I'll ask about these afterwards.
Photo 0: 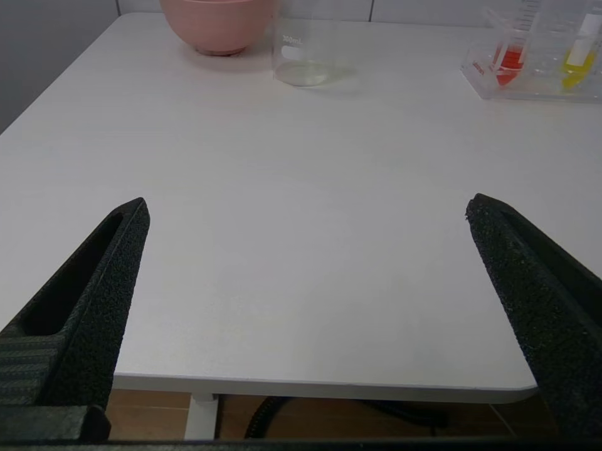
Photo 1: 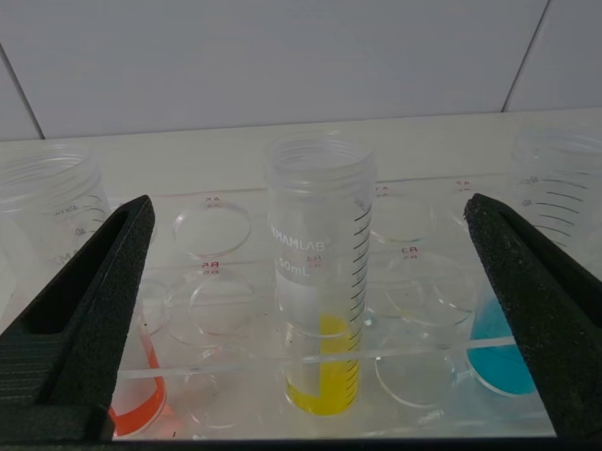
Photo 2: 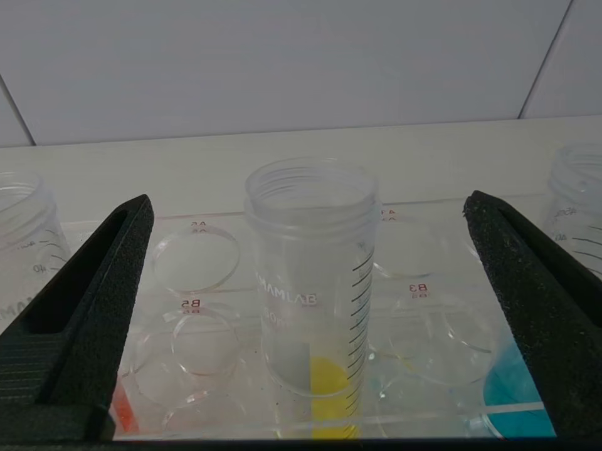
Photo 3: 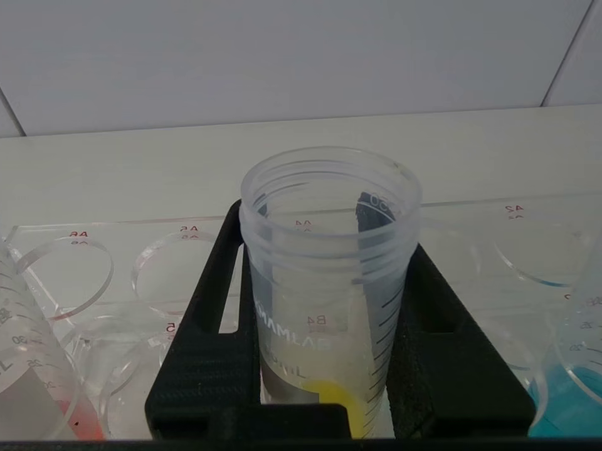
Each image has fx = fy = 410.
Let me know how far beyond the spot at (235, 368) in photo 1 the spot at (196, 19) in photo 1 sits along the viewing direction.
9.1 centimeters
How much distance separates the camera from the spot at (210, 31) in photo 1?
28.6 centimeters
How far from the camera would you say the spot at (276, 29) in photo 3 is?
25.9 centimeters
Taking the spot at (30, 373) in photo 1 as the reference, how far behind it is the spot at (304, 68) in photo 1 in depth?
25.1 centimeters
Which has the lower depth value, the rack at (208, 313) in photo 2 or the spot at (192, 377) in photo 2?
the spot at (192, 377) in photo 2
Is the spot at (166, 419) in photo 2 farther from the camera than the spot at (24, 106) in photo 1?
no
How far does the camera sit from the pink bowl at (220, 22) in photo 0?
46.7 centimeters
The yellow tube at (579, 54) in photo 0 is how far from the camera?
47.8 centimeters
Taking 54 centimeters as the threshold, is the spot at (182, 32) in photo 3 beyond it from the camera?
no
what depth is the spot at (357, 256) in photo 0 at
28.2 centimeters
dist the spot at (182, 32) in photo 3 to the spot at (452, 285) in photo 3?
22.1 centimeters
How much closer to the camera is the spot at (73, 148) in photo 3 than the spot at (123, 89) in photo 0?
14.6 centimeters
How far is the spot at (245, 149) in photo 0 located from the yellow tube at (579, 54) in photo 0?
40.7 centimeters
